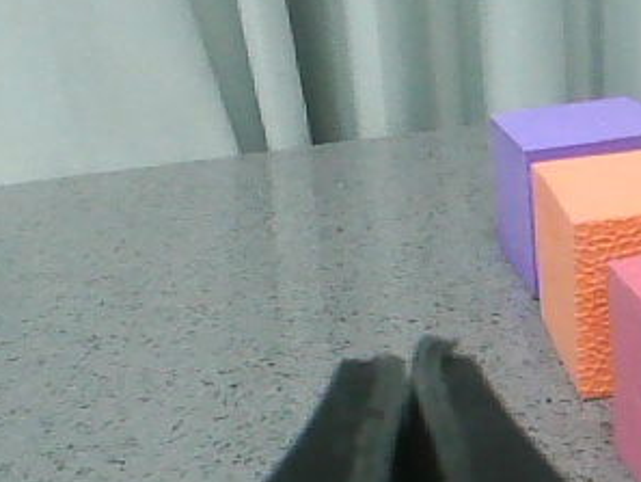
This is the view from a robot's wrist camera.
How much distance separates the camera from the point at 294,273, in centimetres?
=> About 46.6 centimetres
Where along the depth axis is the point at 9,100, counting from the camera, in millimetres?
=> About 649 millimetres
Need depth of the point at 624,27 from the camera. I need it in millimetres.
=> About 675 millimetres
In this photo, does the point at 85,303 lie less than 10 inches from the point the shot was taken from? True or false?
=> False
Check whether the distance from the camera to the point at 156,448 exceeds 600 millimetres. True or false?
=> False
